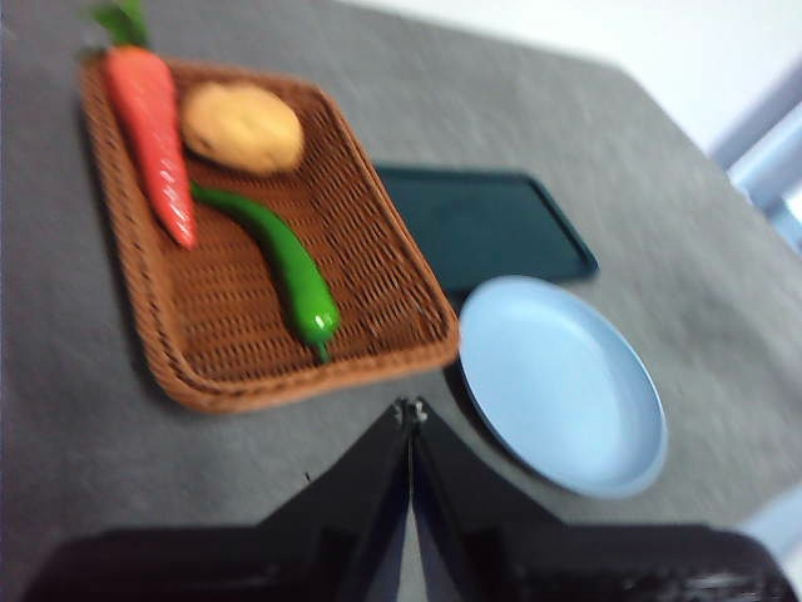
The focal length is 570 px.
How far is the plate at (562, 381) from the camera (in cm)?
44.3
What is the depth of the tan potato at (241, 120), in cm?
42.6
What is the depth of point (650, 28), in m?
1.050
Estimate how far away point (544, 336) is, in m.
0.514
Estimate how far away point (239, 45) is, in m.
0.585
